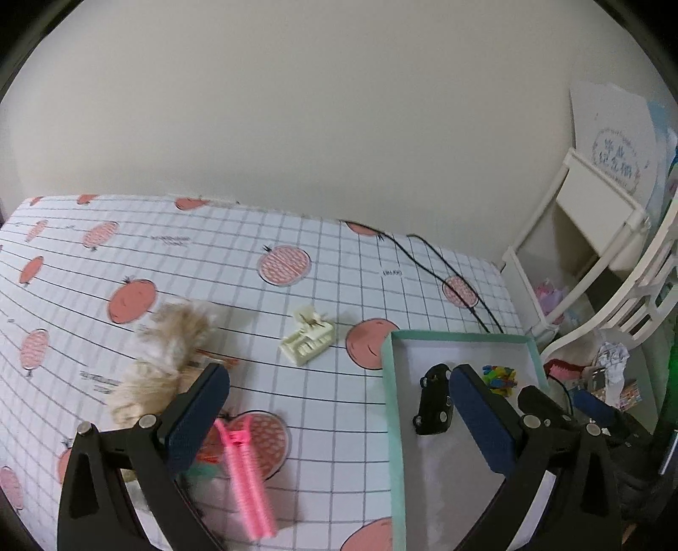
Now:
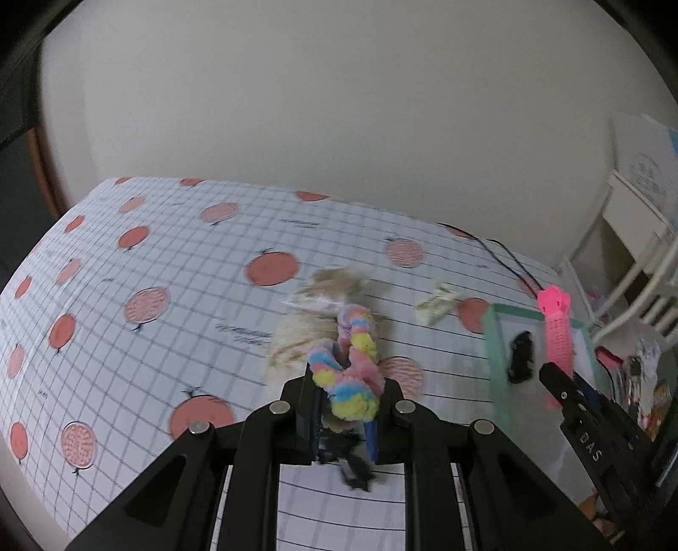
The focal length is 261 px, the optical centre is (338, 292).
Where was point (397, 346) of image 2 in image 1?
[255, 396]
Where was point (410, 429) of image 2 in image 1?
on the gripper
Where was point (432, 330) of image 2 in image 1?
[305, 372]
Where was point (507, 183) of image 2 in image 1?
[430, 166]
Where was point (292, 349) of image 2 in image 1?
[123, 411]
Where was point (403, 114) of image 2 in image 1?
[293, 94]
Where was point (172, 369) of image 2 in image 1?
[52, 418]
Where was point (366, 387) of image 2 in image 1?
moved
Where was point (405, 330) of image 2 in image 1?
[268, 374]
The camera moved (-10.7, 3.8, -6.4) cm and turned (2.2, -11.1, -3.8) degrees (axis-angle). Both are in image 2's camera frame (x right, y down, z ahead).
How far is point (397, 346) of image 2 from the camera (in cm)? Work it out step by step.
In image 1: (255, 396)
Lens distortion: too large to triangulate
Estimated depth ≈ 28.6 cm
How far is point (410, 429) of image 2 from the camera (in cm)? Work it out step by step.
In image 1: it moves with the camera, so can't triangulate
Estimated depth ≈ 6.9 cm
